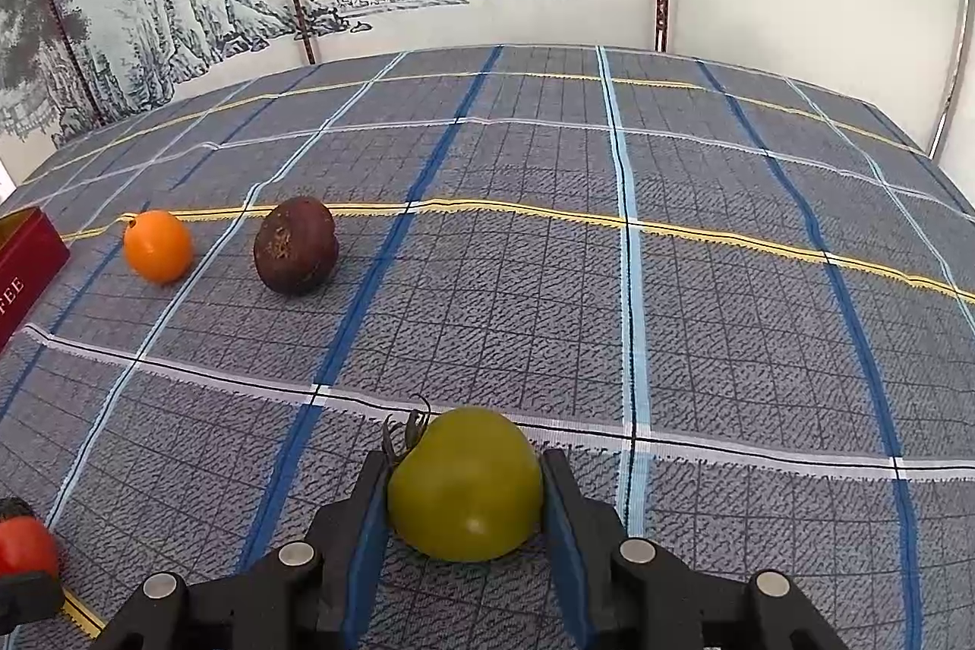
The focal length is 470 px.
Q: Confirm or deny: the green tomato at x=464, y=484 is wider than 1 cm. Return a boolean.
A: True
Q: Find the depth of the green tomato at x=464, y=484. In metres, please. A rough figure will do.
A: It's about 0.10 m away.
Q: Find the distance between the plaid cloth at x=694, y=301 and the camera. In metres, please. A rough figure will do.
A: The depth is 0.16 m.
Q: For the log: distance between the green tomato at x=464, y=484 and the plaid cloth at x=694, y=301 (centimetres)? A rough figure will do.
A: Straight line: 12 cm.
